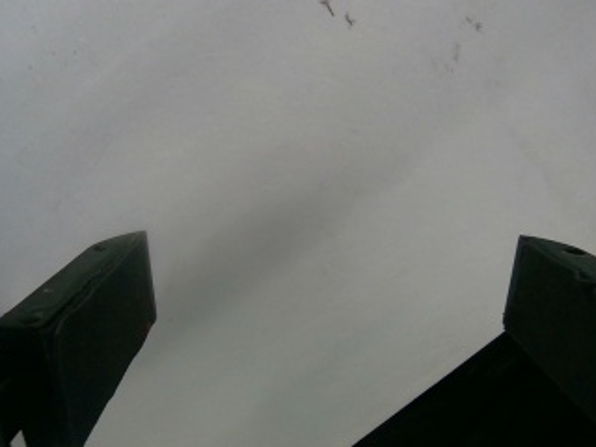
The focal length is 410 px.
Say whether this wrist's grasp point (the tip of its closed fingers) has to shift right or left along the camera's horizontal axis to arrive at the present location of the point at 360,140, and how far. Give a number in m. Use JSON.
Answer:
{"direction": "right", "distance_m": 0.019}

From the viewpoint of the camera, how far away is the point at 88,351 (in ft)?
0.223

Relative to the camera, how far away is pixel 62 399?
61 millimetres

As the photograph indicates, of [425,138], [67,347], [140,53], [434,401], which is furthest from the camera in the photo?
[434,401]

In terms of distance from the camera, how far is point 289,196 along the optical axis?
16.7 cm

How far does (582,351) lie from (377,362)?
12.1cm

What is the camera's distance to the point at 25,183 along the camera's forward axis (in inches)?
6.00

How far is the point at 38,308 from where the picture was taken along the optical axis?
0.207 feet

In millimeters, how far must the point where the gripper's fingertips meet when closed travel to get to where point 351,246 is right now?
63

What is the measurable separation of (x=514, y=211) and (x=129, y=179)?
16.5 centimetres

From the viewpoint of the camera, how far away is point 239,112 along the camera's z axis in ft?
0.520

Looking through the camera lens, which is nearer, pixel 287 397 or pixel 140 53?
pixel 140 53

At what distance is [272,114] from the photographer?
0.526 ft

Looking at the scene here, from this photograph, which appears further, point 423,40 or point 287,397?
point 287,397

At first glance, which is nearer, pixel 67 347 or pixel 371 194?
pixel 67 347

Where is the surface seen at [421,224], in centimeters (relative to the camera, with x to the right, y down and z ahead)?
(5.4, 0.0, 17.7)

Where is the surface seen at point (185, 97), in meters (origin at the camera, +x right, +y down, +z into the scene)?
(-0.044, -0.049, 0.155)

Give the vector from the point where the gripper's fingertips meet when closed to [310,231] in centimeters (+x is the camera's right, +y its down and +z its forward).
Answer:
(-0.2, -0.4, 5.7)

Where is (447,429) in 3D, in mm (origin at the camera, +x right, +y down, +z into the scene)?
(73, 101, 199)

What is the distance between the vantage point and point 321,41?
0.158 metres

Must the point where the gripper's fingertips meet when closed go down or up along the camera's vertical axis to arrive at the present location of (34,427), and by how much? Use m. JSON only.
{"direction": "down", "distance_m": 0.024}

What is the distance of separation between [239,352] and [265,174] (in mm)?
79

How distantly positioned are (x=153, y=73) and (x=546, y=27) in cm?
16.0

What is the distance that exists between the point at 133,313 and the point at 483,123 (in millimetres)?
155

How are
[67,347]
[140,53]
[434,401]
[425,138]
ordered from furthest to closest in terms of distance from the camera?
[434,401], [425,138], [140,53], [67,347]

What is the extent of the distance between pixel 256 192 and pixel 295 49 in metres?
0.058

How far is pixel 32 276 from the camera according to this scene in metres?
0.159
